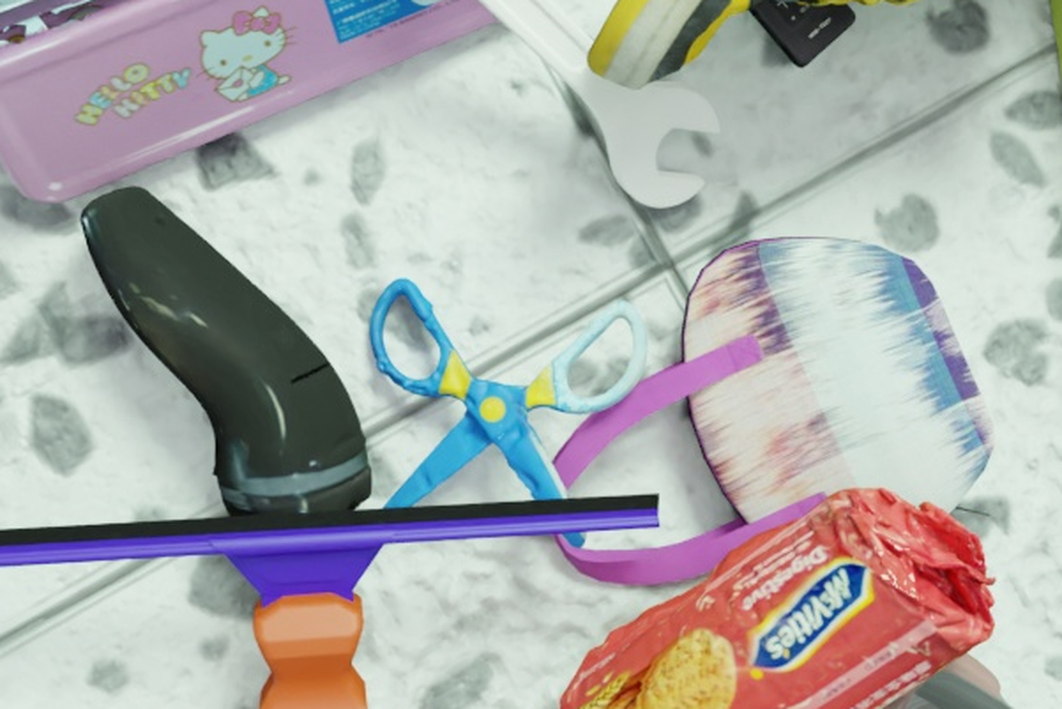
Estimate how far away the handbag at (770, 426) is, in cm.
63.3
